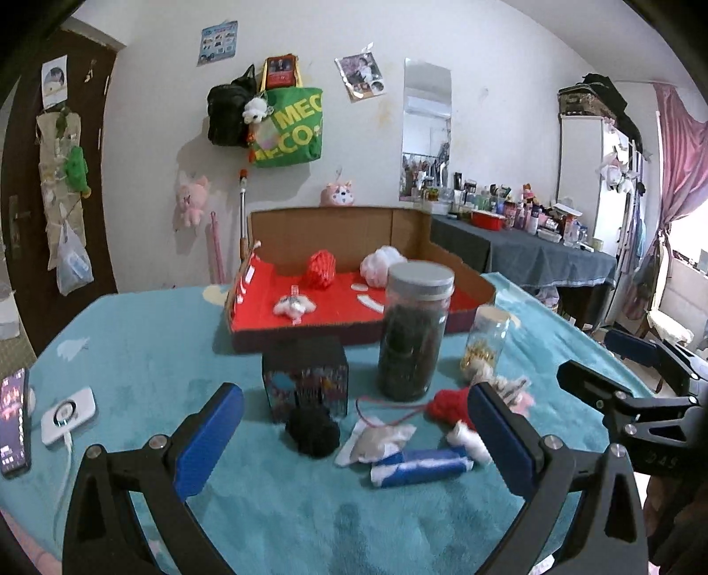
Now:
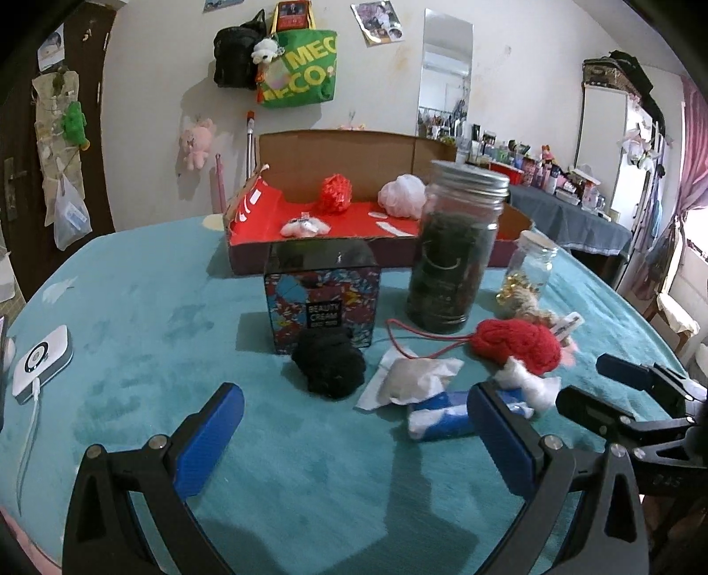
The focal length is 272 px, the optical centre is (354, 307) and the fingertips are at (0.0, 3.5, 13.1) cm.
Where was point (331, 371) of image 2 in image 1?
[314, 439]
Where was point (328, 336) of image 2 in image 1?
[311, 414]
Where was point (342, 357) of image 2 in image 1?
[323, 428]
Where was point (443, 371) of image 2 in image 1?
[398, 437]
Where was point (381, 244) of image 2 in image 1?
[356, 328]
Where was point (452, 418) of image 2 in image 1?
[403, 471]
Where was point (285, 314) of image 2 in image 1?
[279, 397]
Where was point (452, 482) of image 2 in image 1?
[405, 517]
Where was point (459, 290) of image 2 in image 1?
[416, 371]
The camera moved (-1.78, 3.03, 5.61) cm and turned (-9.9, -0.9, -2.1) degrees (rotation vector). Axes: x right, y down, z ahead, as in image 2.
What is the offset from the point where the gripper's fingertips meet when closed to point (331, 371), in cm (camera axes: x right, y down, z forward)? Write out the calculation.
In image 1: (314, 439)
Lens distortion: too large to triangulate
Depth by eye ~ 14.9 cm
Right of the camera = (x - centre x) * depth / focal length = (331 - 354) * 14.9 / 272 = -1.3 cm
Down from the camera = (y - centre y) * depth / focal length = (371 - 307) * 14.9 / 272 = 3.5 cm
Offset = (right, down, depth) - fingertips = (-1.3, 3.5, 14.9) - (0.0, 3.5, 13.1) = (-1.3, 0.0, 1.8) cm
Between the fingers? no
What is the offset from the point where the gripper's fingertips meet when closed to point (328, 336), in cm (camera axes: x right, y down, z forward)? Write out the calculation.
In image 1: (311, 414)
Lens distortion: too large to triangulate
Depth by eye ~ 15.5 cm
Right of the camera = (x - centre x) * depth / focal length = (328 - 354) * 15.5 / 272 = -1.5 cm
Down from the camera = (y - centre y) * depth / focal length = (336 - 307) * 15.5 / 272 = 1.7 cm
Offset = (right, down, depth) - fingertips = (-1.5, 1.7, 15.5) - (0.0, 3.5, 13.1) = (-1.5, -1.8, 2.4) cm
Between the fingers? no
